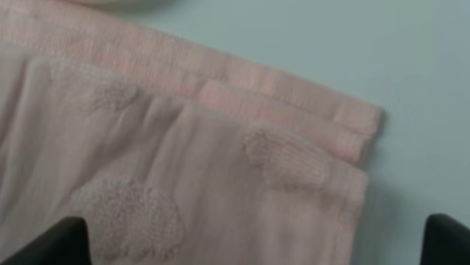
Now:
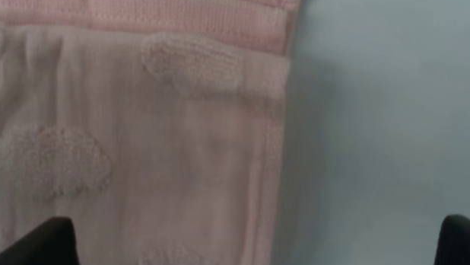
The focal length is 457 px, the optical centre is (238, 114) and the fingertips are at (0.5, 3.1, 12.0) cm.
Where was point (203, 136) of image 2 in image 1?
[276, 227]
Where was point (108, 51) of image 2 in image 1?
[218, 126]
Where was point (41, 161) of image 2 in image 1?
[119, 214]
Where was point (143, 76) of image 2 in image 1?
[239, 155]
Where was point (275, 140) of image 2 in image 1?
[345, 246]
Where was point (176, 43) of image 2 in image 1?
[278, 133]
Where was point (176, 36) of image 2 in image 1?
[278, 128]
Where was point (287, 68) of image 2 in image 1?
[368, 178]
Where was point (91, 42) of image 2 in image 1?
[207, 115]
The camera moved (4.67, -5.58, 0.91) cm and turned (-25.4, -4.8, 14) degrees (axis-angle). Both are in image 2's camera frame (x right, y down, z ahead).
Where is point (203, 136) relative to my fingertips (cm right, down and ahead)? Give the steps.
In image 1: (276, 227)
Lens distortion: small
Without the rotation = (276, 227) rotated by (25.4, 4.8, -14) degrees = (316, 5)
Disparity in y = 5 - 136 = -131 px
Pixels from centre = 5 - 114 = -109 px
Depth = (focal length * move down - pixels from centre * move ahead) / disparity = (457 * (-5.58) - (-109) * 0.91) / (-131) = (-2550.06 - (-99.19)) / (-131) = -2450.87 / (-131) = 18.7 cm
Right of the camera = (x - centre x) * depth / focal length = (203 - 238) * 18.7 / 457 = -1.4 cm
Down from the camera = (y - centre y) * depth / focal length = (136 - 114) * 18.7 / 457 = 0.9 cm
From the fingertips = (right, down, depth) - fingertips = (-1.4, 0.9, 18.7) - (0.5, 3.1, 12.0) = (-1.9, -2.2, 6.7) cm
Would closing now pinch that exact spot? no
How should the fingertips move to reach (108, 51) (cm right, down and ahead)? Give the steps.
In image 1: (218, 126)
Lens distortion: small
Without the rotation = (218, 126) rotated by (25.4, 4.8, -14) degrees = (234, -86)
Disparity in y = -86 - 51 = -137 px
Pixels from centre = -86 - 114 = -200 px
Depth = (focal length * move down - pixels from centre * move ahead) / disparity = (457 * (-5.58) - (-200) * 0.91) / (-137) = (-2550.06 - (-182)) / (-137) = -2368.06 / (-137) = 17.3 cm
Right of the camera = (x - centre x) * depth / focal length = (108 - 238) * 17.3 / 457 = -4.9 cm
Down from the camera = (y - centre y) * depth / focal length = (51 - 114) * 17.3 / 457 = -2.4 cm
From the fingertips = (right, down, depth) - fingertips = (-4.9, -2.4, 17.3) - (0.5, 3.1, 12.0) = (-5.4, -5.5, 5.3) cm
Would closing now pinch that exact spot? no
